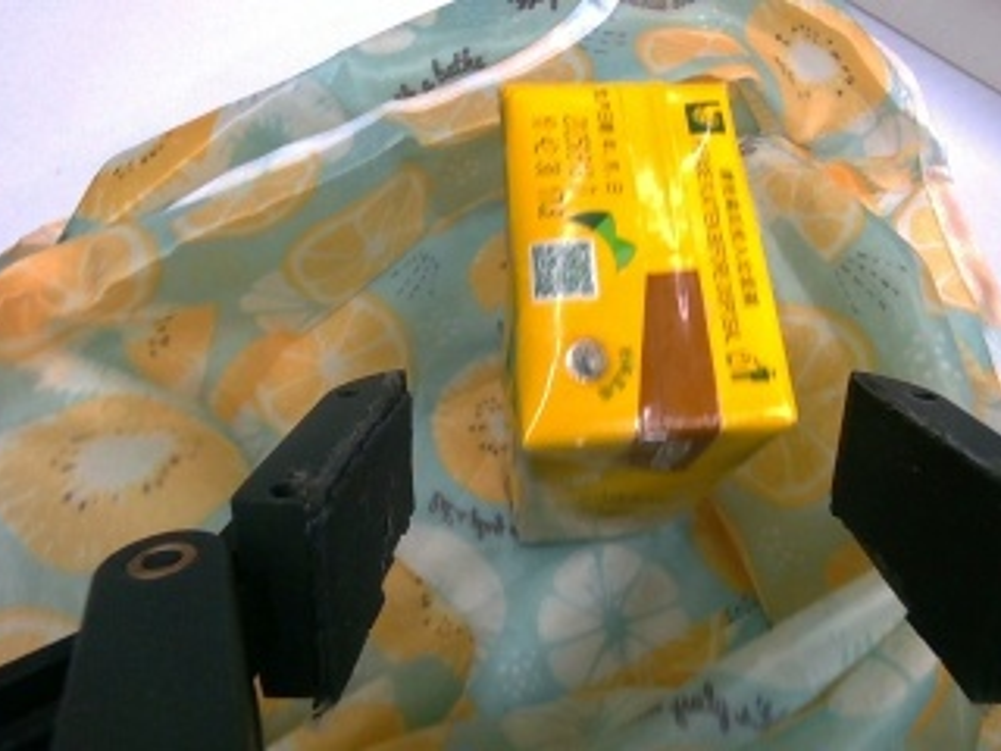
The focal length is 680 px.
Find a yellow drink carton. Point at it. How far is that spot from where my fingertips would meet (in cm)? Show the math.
Where the fingertips would meet: pixel (624, 420), depth ≈ 11.4 cm
Yellow drink carton: pixel (639, 264), depth ≈ 10.3 cm
Ahead = object depth - fingertip depth = 10.3 - 11.4 = -1.1 cm
Right of the fingertips ≈ 0.1 cm
Down from the fingertips ≈ -2.4 cm
Distance = sqrt(ahead^2 + right^2 + down^2) = sqrt((-1.1)^2 + 0.1^2 + (-2.4)^2) = 2.6 cm
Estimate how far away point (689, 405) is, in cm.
9.7
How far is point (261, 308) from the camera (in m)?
0.19
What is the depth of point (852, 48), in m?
0.19
